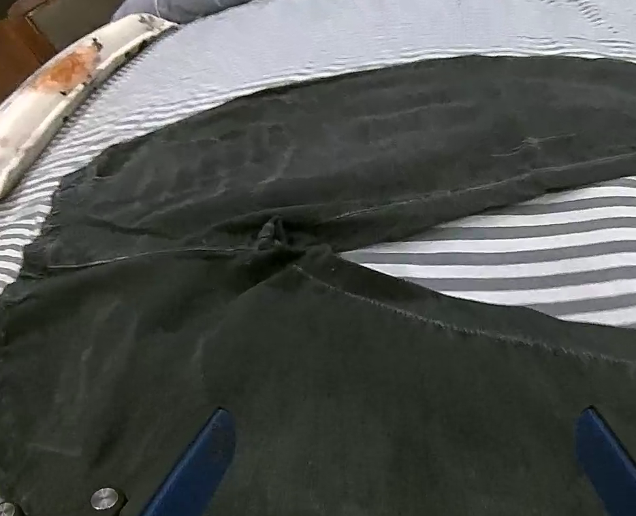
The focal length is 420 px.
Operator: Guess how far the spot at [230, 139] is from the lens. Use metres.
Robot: 0.370 m
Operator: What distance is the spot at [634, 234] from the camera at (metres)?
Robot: 0.197 m
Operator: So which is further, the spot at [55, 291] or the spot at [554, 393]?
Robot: The spot at [55, 291]
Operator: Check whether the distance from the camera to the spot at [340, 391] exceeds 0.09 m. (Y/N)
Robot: Y
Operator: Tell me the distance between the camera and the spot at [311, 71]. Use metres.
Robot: 0.449 m
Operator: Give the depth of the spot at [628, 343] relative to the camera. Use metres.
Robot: 0.158 m
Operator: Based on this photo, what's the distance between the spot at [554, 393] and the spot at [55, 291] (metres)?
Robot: 0.361 m
